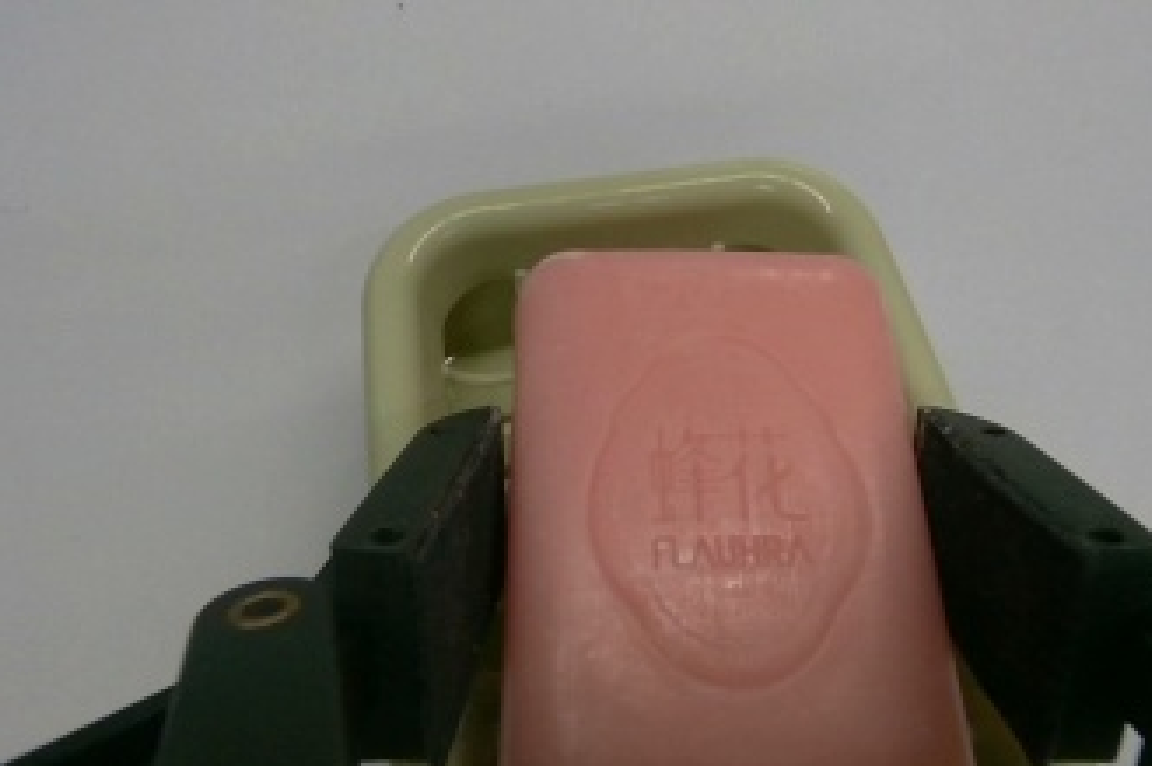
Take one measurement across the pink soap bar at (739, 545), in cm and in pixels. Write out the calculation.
Actual span ≈ 4.4 cm
Endpoints: (512, 545), (929, 545)
Apparent span = 929 − 512 = 417 px
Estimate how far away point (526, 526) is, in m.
0.080
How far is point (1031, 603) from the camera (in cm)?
7.1
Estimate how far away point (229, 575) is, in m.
0.130
